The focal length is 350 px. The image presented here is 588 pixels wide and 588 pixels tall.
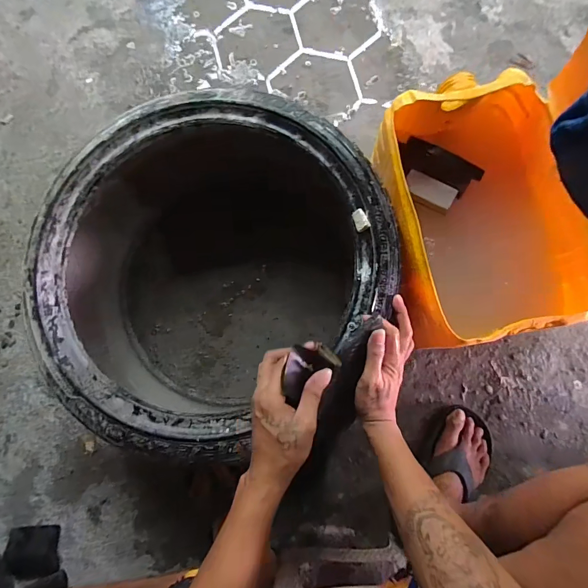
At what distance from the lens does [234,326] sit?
746mm

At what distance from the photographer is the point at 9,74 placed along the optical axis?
88.6cm

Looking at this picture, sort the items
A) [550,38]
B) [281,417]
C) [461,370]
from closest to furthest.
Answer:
[281,417], [461,370], [550,38]

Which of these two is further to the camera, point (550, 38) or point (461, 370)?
point (550, 38)

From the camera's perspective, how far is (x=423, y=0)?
2.780ft

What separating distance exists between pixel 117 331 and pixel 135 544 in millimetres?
417

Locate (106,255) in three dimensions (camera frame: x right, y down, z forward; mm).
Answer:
(-398, -83, 740)

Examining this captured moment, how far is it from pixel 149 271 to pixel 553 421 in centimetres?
86.6

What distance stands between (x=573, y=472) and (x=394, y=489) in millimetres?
172

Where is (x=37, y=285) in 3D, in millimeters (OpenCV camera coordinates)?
(-392, -12, 535)

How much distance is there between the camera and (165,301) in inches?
30.35

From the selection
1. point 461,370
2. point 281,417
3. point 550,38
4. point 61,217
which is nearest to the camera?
point 281,417

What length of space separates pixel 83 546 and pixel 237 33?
1.19 m

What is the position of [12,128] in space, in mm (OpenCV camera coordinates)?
(-704, -415, 874)

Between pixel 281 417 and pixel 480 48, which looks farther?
pixel 480 48

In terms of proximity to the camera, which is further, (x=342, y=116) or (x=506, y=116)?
(x=342, y=116)

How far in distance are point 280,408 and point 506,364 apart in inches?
21.03

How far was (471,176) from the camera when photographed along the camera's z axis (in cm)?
61.2

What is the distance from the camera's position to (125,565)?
69.3 centimetres

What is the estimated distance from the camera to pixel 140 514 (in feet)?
2.28

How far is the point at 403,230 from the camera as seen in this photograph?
1.748ft

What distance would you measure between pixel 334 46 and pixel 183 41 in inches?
14.68

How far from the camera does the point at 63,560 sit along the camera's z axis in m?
0.70
